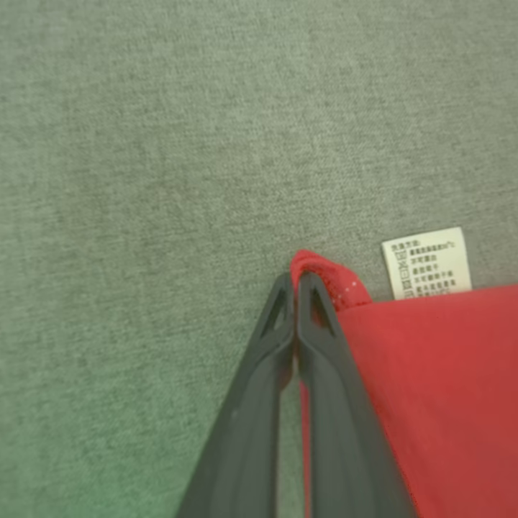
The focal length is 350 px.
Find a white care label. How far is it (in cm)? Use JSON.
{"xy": [426, 263], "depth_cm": 11.4}
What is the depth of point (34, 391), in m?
0.09
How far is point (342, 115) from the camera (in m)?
0.12
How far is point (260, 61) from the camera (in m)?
0.11
